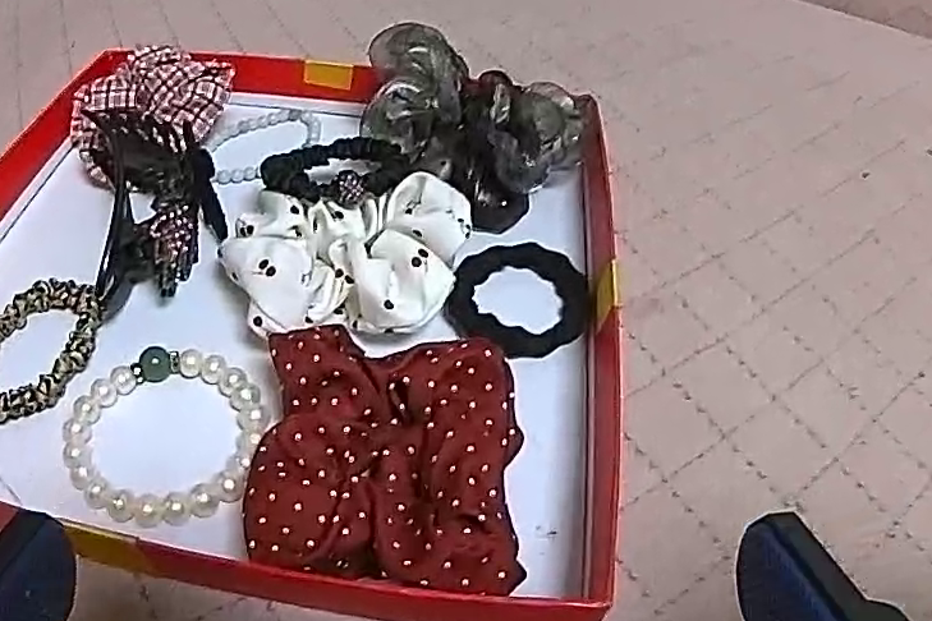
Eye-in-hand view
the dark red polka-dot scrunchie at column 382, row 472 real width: 72 mm
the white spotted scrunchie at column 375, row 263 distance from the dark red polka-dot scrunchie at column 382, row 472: 78 mm
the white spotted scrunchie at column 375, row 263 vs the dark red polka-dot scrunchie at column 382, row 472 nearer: The dark red polka-dot scrunchie
